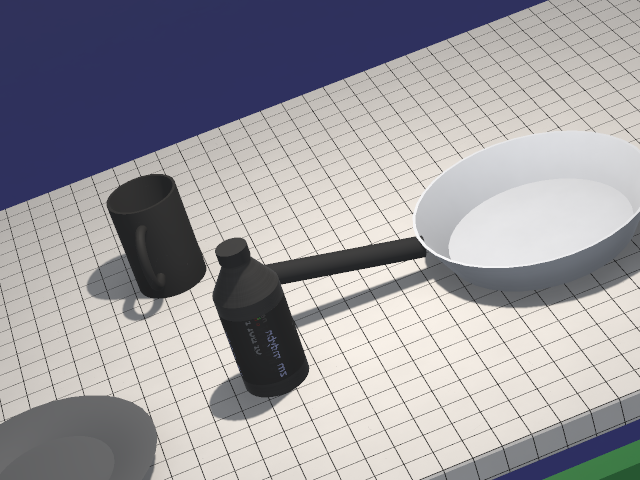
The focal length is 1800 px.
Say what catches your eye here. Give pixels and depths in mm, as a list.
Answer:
- mug (156, 236): 1836 mm

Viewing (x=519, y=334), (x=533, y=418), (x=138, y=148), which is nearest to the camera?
(x=533, y=418)

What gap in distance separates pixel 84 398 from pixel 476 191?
0.46 metres

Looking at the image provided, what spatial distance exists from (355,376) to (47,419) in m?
0.30

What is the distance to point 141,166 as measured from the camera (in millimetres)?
2137

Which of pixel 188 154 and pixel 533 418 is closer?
pixel 533 418

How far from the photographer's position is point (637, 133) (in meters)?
1.89

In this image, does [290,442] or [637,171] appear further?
[637,171]

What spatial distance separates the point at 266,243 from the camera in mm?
1912

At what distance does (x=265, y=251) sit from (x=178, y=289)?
102mm

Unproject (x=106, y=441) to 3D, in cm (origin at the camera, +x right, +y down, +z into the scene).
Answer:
(-20.0, 18.9, 168.3)

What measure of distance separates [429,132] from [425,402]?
1.600ft

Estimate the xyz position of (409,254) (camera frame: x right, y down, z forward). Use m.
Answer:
(0.087, 0.014, 1.749)

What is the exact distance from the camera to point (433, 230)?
1.80 meters

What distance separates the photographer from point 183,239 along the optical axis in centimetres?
185.6

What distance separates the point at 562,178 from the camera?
1850mm

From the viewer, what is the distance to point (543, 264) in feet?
5.46

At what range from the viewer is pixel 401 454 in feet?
5.11
